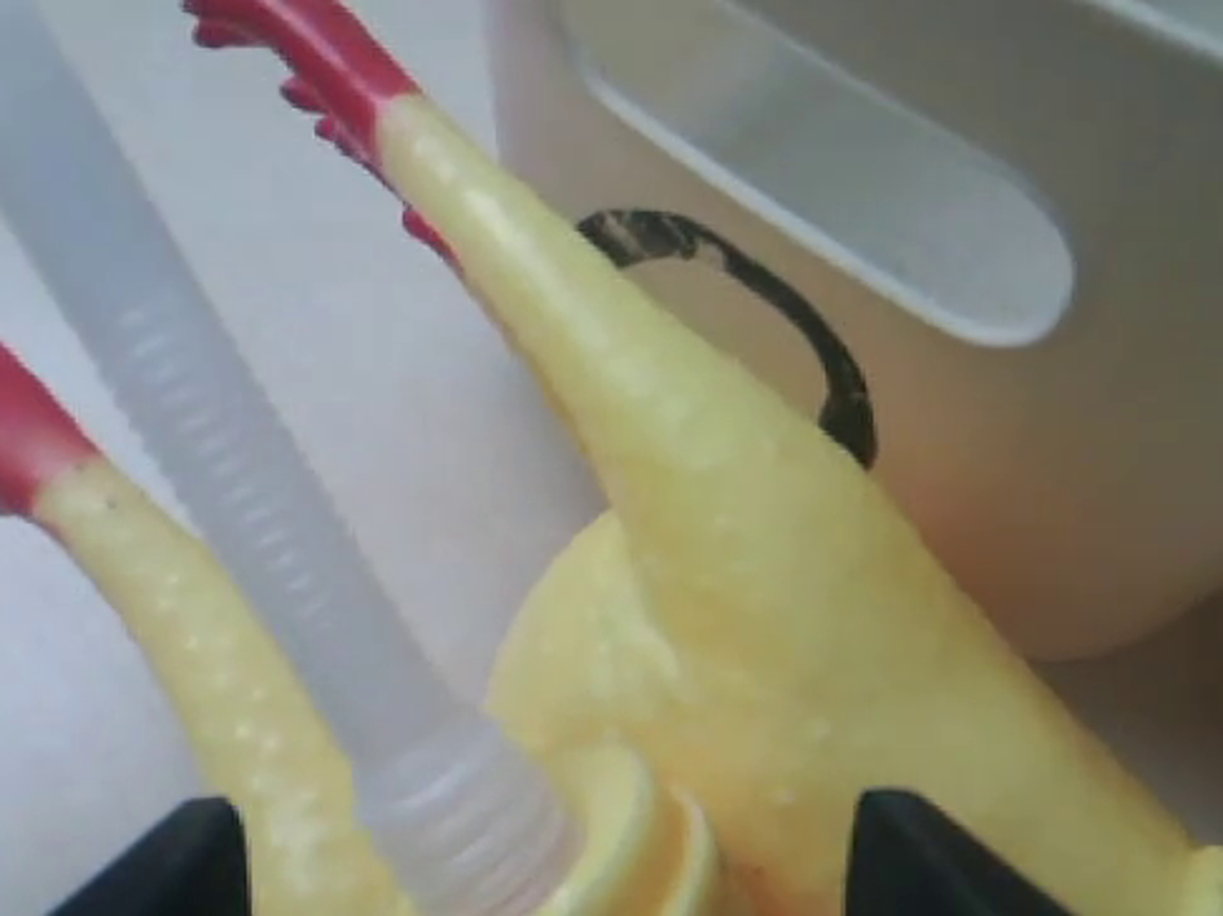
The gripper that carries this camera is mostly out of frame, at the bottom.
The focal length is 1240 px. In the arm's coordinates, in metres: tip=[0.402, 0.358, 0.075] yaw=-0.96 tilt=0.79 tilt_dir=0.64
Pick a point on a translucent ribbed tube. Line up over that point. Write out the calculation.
Translucent ribbed tube: at (471, 829)
Going straight down, the gripper lands at: (544, 881)
Offset right in the image ≈ -0.007 m
Offset up in the image ≈ 0.004 m
Image right, in the arm's axes = (cos(yaw), sin(yaw)) = (cos(-0.96), sin(-0.96)) = (0.574, -0.819)
Image up, in the arm's axes = (-sin(yaw), cos(yaw)) = (0.819, 0.574)
Move = offset right × image right + offset up × image up = -0.007 × (0.574, -0.819) + 0.004 × (0.819, 0.574) = (-0.001, 0.008) m
Target = tip + move = (0.402, 0.358) + (-0.001, 0.008) = (0.401, 0.366) m
Distance to move = √((-0.001)² + 0.008²) = 0.008 m
Lined up already (within 0.02 m)? 0.008 < 0.02, so yes
